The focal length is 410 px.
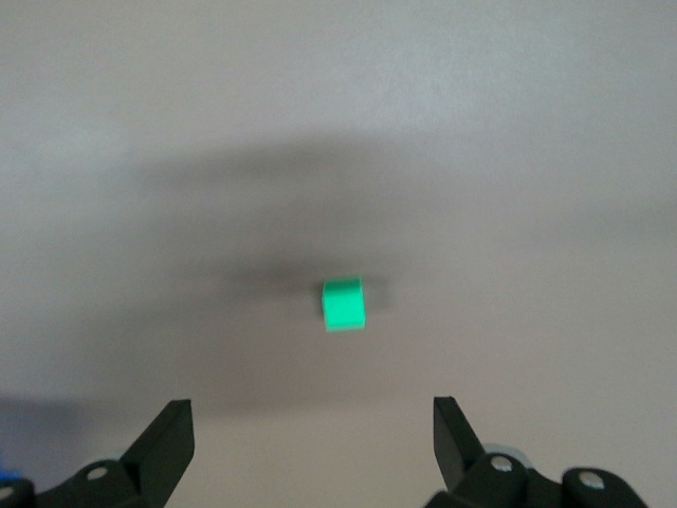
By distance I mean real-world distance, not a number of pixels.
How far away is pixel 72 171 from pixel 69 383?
0.780 ft

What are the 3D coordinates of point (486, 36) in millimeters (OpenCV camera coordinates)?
(117, -176, 327)

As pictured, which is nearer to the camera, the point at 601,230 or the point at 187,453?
the point at 187,453

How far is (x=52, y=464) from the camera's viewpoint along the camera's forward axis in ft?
1.60

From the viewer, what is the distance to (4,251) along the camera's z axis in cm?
40.1

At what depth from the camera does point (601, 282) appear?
38.9 cm

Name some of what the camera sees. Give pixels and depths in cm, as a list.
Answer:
- green cube (344, 303): 37.6 cm

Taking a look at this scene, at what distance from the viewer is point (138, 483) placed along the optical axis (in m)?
0.11

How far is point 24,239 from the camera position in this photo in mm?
397

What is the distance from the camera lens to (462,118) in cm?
34.7

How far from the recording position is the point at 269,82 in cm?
34.3

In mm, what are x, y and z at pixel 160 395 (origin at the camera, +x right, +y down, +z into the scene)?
(-200, 154, 450)

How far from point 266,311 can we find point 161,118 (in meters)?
0.20

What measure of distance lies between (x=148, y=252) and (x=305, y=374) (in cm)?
20.1

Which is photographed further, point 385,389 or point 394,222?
point 385,389

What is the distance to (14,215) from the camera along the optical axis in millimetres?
389

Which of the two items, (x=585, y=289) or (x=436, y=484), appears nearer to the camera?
(x=585, y=289)

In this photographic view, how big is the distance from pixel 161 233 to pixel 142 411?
214 mm
